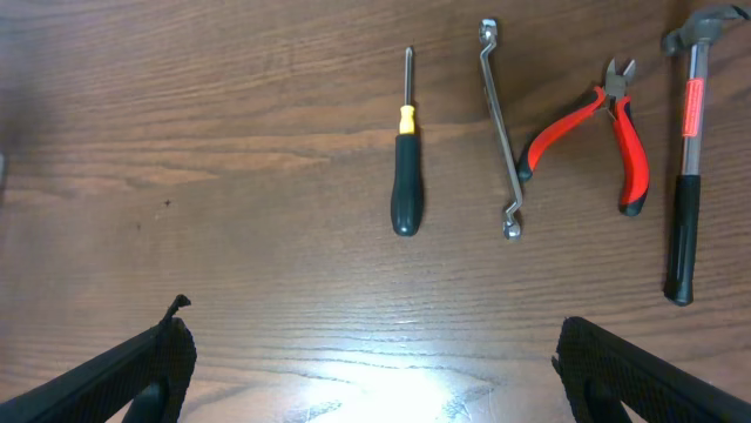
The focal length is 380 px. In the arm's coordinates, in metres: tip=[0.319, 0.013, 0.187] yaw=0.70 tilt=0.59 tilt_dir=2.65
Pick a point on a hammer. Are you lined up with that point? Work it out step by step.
Hammer: pixel (684, 165)
Going straight down, the gripper lands at: (436, 287)
Offset right in the image ≈ 0.156 m
Offset up in the image ≈ 0.080 m
Image right, in the arm's axes = (cos(yaw), sin(yaw)) = (cos(0.70), sin(0.70)) = (0.765, 0.644)
Image up, in the arm's axes = (-sin(yaw), cos(yaw)) = (-0.644, 0.765)
Move = offset right × image right + offset up × image up = 0.156 × (0.765, 0.644) + 0.080 × (-0.644, 0.765) = (0.068, 0.162) m
Goal = tip + move = (0.319, 0.013) + (0.068, 0.162) = (0.387, 0.175) m
Distance to move = √(0.068² + 0.162²) = 0.176 m
Lined up (within 0.02 m)? 0.176 ≥ 0.02, so no
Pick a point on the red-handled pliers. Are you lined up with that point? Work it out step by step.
Red-handled pliers: pixel (634, 156)
Going straight down, the gripper lands at: (436, 287)
Offset right in the image ≈ 0.132 m
Offset up in the image ≈ 0.089 m
Image right, in the arm's axes = (cos(yaw), sin(yaw)) = (cos(0.70), sin(0.70)) = (0.765, 0.644)
Image up, in the arm's axes = (-sin(yaw), cos(yaw)) = (-0.644, 0.765)
Move = offset right × image right + offset up × image up = 0.132 × (0.765, 0.644) + 0.089 × (-0.644, 0.765) = (0.044, 0.153) m
Goal = tip + move = (0.319, 0.013) + (0.044, 0.153) = (0.363, 0.166) m
Distance to move = √(0.044² + 0.153²) = 0.159 m
Lined up (within 0.02 m)? 0.159 ≥ 0.02, so no
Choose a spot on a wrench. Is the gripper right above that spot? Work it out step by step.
Wrench: pixel (499, 129)
Going straight down, the gripper lands at: (436, 287)
Offset right in the image ≈ 0.048 m
Offset up in the image ≈ 0.115 m
Image right, in the arm's axes = (cos(yaw), sin(yaw)) = (cos(0.70), sin(0.70)) = (0.765, 0.644)
Image up, in the arm's axes = (-sin(yaw), cos(yaw)) = (-0.644, 0.765)
Move = offset right × image right + offset up × image up = 0.048 × (0.765, 0.644) + 0.115 × (-0.644, 0.765) = (-0.037, 0.119) m
Goal = tip + move = (0.319, 0.013) + (-0.037, 0.119) = (0.282, 0.132) m
Distance to move = √((-0.037)² + 0.119²) = 0.125 m
Lined up (within 0.02 m)? 0.125 ≥ 0.02, so no
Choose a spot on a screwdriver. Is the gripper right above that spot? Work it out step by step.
Screwdriver: pixel (404, 176)
Going straight down, the gripper lands at: (436, 287)
Offset right in the image ≈ -0.021 m
Offset up in the image ≈ 0.081 m
Image right, in the arm's axes = (cos(yaw), sin(yaw)) = (cos(0.70), sin(0.70)) = (0.765, 0.644)
Image up, in the arm's axes = (-sin(yaw), cos(yaw)) = (-0.644, 0.765)
Move = offset right × image right + offset up × image up = -0.021 × (0.765, 0.644) + 0.081 × (-0.644, 0.765) = (-0.068, 0.048) m
Goal = tip + move = (0.319, 0.013) + (-0.068, 0.048) = (0.251, 0.061) m
Distance to move = √((-0.068)² + 0.048²) = 0.083 m
Lined up (within 0.02 m)? 0.083 ≥ 0.02, so no
